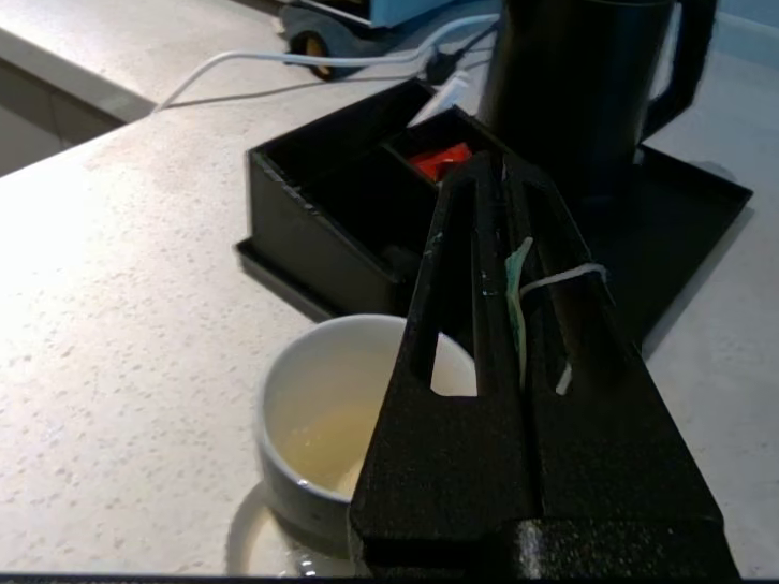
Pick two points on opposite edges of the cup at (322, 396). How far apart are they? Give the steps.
Physical span ≈ 8.9 cm
Opposite edges: (288, 533), (343, 316)
Apparent span = √((343 - 288)² + (533 - 316)²) = 224 px
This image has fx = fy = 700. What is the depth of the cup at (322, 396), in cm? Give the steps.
Distance = focal length · physical span / apparent span = 700 · 8.9 / 224 = 27.8 cm
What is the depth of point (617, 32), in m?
0.455
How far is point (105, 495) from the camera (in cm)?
33.0
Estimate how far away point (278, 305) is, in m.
0.445
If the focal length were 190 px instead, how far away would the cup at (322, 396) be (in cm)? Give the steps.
Distance = focal length · physical span / apparent span = 190 · 8.9 / 224 = 7.5 cm
